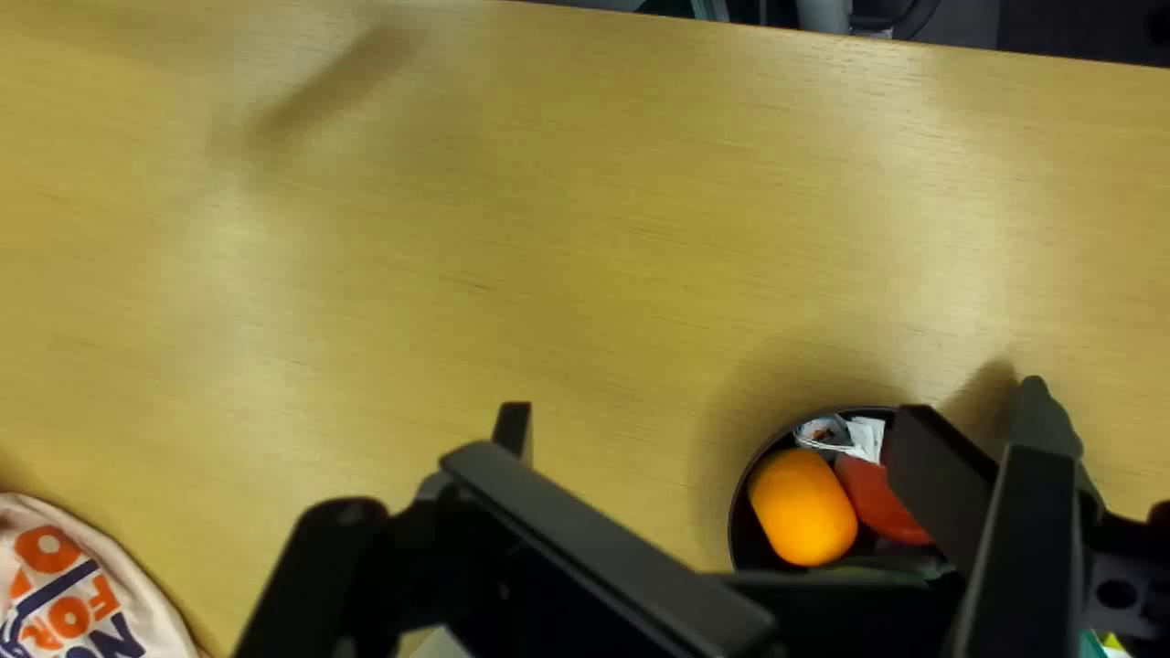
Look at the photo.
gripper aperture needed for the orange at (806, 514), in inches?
About 2.2 inches across.
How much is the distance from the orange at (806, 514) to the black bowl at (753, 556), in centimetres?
Around 9.5 centimetres, point to point.
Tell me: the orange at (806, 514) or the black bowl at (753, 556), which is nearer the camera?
the orange
